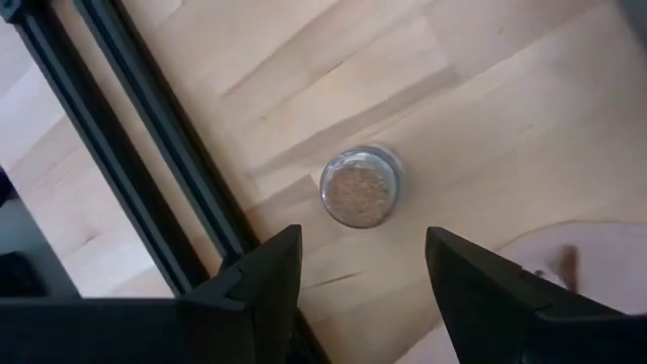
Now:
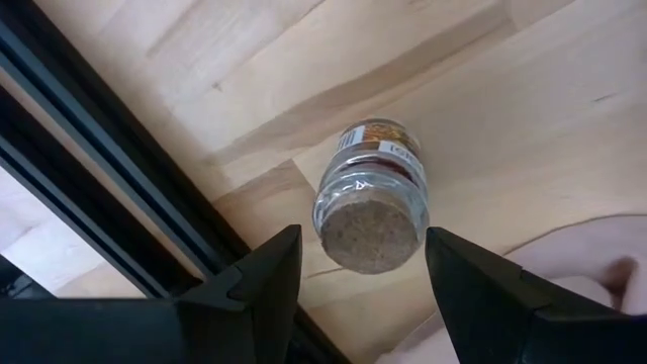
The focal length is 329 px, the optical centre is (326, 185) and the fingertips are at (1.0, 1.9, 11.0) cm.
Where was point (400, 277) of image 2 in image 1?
[395, 286]
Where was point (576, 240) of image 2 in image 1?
[540, 243]
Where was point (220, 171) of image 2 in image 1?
[256, 184]
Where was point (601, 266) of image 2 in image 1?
[560, 267]
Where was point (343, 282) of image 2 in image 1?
[343, 293]
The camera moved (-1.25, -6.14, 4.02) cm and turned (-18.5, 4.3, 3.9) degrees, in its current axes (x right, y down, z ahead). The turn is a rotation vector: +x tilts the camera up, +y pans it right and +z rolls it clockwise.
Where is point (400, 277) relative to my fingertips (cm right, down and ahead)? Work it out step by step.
Match in image 1: (395, 286)
Lens distortion: small
Corrected for the turn = (395, 286) rotated by (18.5, -4.3, -3.9) degrees = (370, 172)
Parallax in y = 172 - 277 = -105 px
Pixels from centre = 172 - 185 = -13 px
Depth = (focal length * move down - pixels from centre * move ahead) / parallax = (329 * (-6.14) - (-13) * 4.02) / (-105) = (-2020.06 - (-52.26)) / (-105) = -1967.8 / (-105) = 18.7 cm
Right of the camera = (x - centre x) * depth / focal length = (400 - 326) * 18.7 / 329 = 4.2 cm
Down from the camera = (y - centre y) * depth / focal length = (277 - 185) * 18.7 / 329 = 5.2 cm
From the fingertips = (right, down, depth) - fingertips = (4.2, 5.2, 18.7) - (1.0, 1.9, 11.0) = (3.2, 3.3, 7.7) cm
Between the fingers? no
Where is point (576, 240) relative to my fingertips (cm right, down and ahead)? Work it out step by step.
Match in image 1: (540, 243)
Lens distortion: small
Corrected for the turn = (540, 243) rotated by (18.5, -4.3, -3.9) degrees = (507, 122)
Parallax in y = 122 - 240 = -118 px
Pixels from centre = 122 - 185 = -63 px
Depth = (focal length * move down - pixels from centre * move ahead) / parallax = (329 * (-6.14) - (-63) * 4.02) / (-118) = (-2020.06 - (-253.26)) / (-118) = -1766.8 / (-118) = 15.0 cm
Right of the camera ≈ 11.6 cm
Down from the camera ≈ 2.5 cm
From the fingertips = (right, down, depth) - fingertips = (11.6, 2.5, 15.0) - (1.0, 1.9, 11.0) = (10.6, 0.6, 4.0) cm
Between the fingers? no
